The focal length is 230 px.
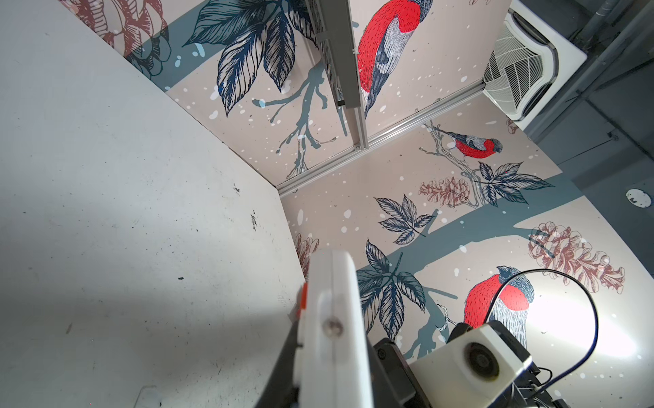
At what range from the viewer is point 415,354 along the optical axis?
0.725 meters

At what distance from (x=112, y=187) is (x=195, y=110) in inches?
14.29

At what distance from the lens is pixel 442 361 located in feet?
0.582

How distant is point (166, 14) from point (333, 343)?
1.886ft

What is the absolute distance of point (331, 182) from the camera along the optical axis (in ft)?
3.233

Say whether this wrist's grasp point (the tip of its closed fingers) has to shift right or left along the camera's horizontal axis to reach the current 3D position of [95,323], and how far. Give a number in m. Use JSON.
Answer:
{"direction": "left", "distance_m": 0.212}

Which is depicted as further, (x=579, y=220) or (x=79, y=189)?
(x=579, y=220)

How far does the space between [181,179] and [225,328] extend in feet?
0.823

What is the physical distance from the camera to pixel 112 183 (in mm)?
287

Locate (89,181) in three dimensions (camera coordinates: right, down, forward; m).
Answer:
(-0.268, -0.019, 0.261)

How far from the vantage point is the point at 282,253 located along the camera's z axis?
0.733 m

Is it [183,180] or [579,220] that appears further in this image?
[579,220]

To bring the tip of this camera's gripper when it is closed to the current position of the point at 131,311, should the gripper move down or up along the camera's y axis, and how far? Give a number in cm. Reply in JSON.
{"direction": "down", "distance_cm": 6.2}

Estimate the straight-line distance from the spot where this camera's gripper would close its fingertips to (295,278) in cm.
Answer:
68.7

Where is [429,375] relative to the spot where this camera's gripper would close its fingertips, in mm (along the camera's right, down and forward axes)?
(84, 82, 92)

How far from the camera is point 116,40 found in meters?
0.413

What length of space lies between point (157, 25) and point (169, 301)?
0.453 m

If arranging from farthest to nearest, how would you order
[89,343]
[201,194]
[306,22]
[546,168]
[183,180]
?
1. [546,168]
2. [306,22]
3. [201,194]
4. [183,180]
5. [89,343]

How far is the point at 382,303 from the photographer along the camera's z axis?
2.598ft

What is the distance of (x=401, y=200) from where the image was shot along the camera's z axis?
87.7 cm

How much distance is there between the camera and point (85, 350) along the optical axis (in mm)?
199

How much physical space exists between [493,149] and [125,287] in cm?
105.6

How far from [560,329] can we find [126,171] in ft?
3.498

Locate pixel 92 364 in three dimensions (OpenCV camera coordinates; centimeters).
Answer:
(-20.2, 13.4, 20.0)

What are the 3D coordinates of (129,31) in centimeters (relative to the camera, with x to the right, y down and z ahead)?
(-35.1, -28.0, 41.1)

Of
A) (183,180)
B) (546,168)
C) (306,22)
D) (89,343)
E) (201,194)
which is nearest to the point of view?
(89,343)

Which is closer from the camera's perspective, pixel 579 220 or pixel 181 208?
pixel 181 208
